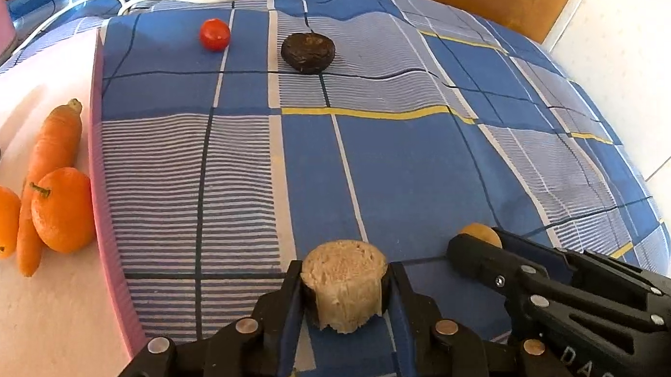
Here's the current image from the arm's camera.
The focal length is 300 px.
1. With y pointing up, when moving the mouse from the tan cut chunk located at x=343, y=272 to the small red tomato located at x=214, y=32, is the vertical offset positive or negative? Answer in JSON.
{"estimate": "positive"}
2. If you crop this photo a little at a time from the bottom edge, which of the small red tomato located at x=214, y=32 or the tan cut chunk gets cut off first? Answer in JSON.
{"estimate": "the tan cut chunk"}
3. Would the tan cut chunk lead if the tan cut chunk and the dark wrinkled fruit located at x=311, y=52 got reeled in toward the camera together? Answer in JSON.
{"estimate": "yes"}
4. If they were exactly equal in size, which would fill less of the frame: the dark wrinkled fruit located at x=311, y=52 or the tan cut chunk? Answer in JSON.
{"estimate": "the dark wrinkled fruit"}
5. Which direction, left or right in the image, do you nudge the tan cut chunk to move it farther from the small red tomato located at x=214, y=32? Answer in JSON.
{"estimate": "right"}
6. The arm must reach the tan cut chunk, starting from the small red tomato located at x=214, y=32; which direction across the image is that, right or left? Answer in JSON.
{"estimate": "right"}
